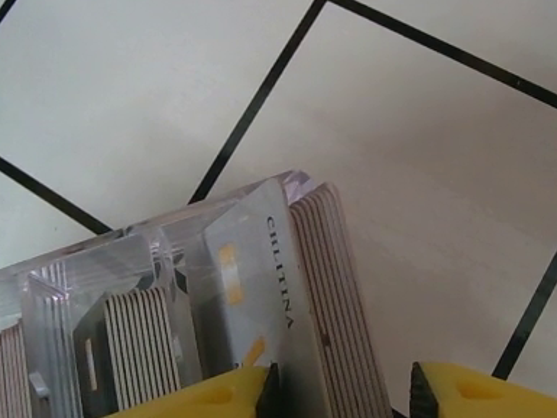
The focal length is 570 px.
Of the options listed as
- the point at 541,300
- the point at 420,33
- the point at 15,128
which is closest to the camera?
the point at 541,300

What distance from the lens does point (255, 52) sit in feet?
0.596

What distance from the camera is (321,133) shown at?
6.77 inches

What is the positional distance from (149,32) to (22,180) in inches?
2.49

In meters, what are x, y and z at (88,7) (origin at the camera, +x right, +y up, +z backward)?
(-0.065, 0.069, -0.199)

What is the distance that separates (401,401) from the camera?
154 millimetres

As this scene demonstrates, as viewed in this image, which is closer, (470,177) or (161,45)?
(470,177)

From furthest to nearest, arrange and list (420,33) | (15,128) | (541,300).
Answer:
(15,128)
(420,33)
(541,300)

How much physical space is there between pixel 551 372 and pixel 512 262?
30 millimetres

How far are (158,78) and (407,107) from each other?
0.081 m

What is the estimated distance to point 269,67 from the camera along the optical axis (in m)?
0.180

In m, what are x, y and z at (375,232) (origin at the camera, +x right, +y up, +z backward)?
(0.028, -0.007, -0.163)

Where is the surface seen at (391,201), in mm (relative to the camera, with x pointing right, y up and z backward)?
(33, 2, -164)

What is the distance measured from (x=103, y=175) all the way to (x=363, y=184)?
0.271 ft

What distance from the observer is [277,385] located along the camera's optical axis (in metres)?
0.092

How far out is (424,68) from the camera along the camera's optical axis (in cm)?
16.8

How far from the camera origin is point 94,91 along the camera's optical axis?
0.631ft

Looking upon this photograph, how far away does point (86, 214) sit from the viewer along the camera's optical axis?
0.185 m

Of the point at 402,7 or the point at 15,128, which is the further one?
the point at 15,128

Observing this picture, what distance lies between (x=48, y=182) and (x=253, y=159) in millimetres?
68

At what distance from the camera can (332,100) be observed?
0.173 meters

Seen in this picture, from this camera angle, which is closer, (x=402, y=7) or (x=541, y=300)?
(x=541, y=300)
